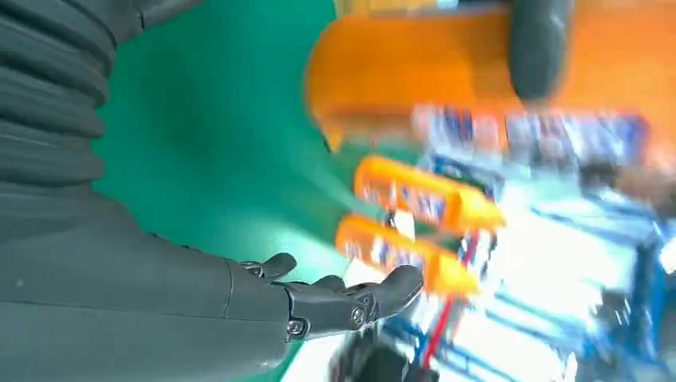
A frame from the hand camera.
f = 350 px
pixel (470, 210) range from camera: 58.1 centimetres
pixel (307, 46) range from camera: 44.1 centimetres
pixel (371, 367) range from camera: 182.7 centimetres
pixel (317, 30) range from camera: 44.8 centimetres
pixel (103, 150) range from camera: 27.0 centimetres
